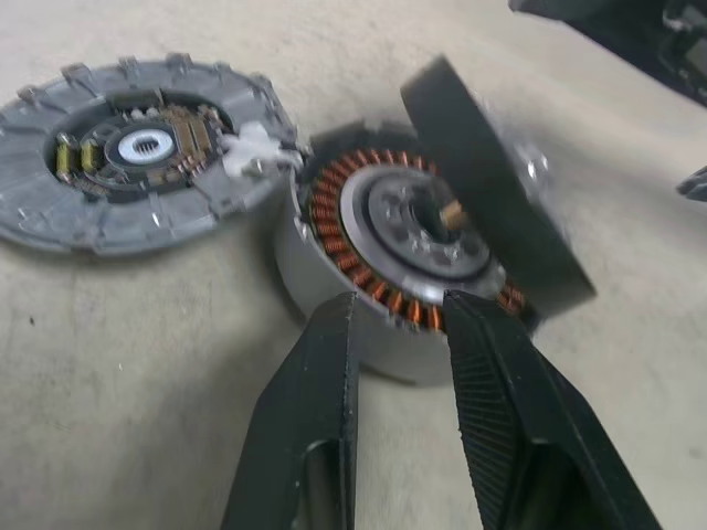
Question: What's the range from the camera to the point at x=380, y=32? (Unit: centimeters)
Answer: Around 25.2 cm

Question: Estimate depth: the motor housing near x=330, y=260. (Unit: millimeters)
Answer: Around 108 mm

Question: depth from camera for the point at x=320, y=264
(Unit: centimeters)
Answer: Around 10.6 cm

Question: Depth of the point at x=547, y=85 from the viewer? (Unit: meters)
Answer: Around 0.293 m

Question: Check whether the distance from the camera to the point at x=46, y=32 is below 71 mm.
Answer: No

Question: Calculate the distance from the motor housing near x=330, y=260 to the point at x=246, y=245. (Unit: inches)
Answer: Around 1.4 in

